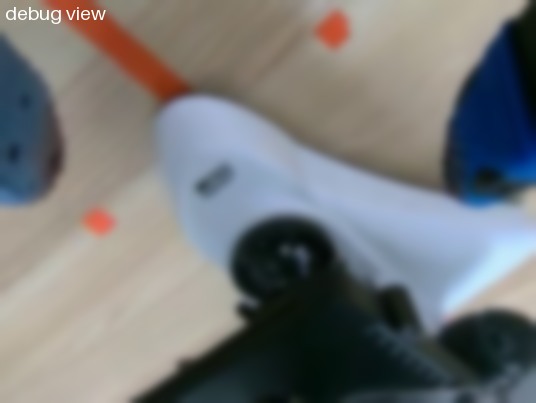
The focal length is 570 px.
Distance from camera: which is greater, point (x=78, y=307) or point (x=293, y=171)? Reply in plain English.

Of point (x=78, y=307) and point (x=293, y=171), the more remote from the camera is point (x=78, y=307).

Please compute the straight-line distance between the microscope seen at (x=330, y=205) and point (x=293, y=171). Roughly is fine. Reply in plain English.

From the microscope seen at (x=330, y=205) to point (x=293, y=171) it is 32 millimetres.

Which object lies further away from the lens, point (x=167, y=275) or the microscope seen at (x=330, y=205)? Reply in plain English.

Seen from the camera, of point (x=167, y=275) and the microscope seen at (x=330, y=205) the further one is point (x=167, y=275).

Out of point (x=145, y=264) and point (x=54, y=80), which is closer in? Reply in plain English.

Looking at point (x=145, y=264) and point (x=54, y=80), what sits nearer the lens is point (x=54, y=80).

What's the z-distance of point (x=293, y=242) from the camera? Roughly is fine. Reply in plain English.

The estimated depth of point (x=293, y=242) from the camera is 329 millimetres.

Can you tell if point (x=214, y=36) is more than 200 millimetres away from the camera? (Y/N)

Y

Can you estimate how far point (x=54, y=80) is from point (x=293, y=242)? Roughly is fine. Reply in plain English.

Point (x=293, y=242) and point (x=54, y=80) sit about 171 millimetres from each other.

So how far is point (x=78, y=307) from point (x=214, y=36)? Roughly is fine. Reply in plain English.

Taking depth into account, point (x=78, y=307) and point (x=214, y=36) are 255 millimetres apart.

